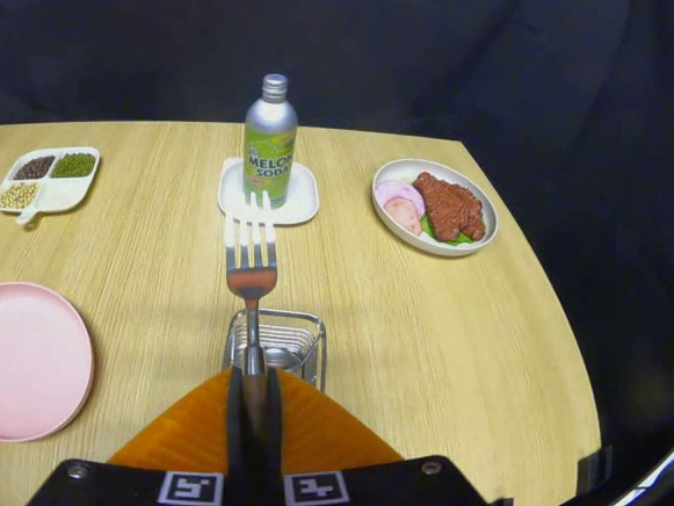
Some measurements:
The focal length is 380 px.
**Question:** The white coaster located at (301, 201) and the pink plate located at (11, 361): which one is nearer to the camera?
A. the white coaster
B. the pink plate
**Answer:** B.

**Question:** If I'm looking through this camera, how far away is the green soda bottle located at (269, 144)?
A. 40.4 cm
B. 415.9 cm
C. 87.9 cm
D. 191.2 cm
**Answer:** A.

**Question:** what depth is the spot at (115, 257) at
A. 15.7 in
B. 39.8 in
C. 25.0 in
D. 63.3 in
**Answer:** A.

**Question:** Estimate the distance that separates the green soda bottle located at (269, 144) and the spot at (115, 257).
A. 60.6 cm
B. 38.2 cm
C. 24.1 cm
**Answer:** C.

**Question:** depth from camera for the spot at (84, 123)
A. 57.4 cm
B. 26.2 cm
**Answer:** A.

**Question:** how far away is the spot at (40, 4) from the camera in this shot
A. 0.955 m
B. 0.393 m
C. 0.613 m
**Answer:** B.

